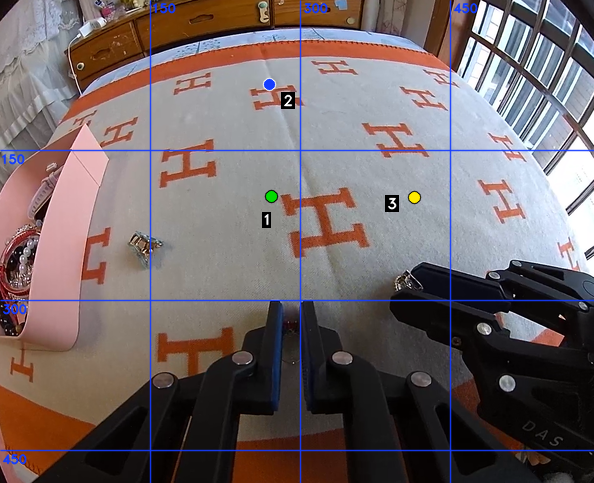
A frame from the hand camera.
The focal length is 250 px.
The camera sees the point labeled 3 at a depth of 16.6 cm.
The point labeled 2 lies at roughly 23.3 cm from the camera.
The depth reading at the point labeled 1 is 16.3 cm.
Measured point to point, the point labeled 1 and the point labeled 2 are 15.5 cm apart.
